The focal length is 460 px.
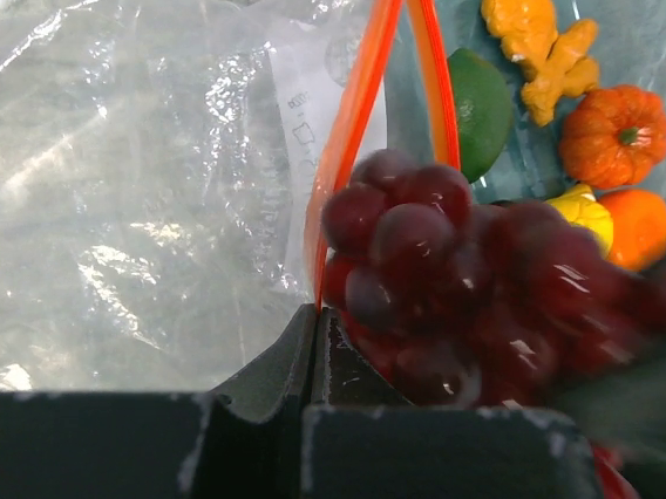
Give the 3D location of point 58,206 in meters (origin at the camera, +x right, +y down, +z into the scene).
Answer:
(-0.157, -0.024, 0.262)

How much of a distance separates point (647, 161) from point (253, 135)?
308 millimetres

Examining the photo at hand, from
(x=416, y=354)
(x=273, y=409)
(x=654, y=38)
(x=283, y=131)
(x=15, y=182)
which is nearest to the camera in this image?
(x=273, y=409)

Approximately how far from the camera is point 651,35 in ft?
1.437

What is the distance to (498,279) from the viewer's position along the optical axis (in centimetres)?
11.6

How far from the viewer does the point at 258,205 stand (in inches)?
12.05

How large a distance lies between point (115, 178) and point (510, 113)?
0.836 feet

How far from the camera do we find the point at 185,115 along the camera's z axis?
285 mm

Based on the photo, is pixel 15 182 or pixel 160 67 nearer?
pixel 15 182

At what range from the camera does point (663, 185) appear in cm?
46.3

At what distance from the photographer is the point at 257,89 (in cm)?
30.0

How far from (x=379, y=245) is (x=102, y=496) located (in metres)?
0.098

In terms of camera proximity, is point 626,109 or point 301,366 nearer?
point 301,366

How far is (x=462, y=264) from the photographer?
115 mm

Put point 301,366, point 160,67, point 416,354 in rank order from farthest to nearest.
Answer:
point 160,67, point 416,354, point 301,366

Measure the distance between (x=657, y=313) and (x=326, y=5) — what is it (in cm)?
28.9

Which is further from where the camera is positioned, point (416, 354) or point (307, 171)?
point (307, 171)

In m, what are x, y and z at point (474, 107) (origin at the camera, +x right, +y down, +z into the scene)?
(0.090, -0.090, 0.292)

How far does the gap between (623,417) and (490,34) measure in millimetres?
342

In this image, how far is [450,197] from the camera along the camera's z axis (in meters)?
0.128

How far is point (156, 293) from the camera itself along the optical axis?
286 millimetres

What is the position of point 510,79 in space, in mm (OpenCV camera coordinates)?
(144, -138, 372)

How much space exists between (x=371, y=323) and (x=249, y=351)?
0.208m
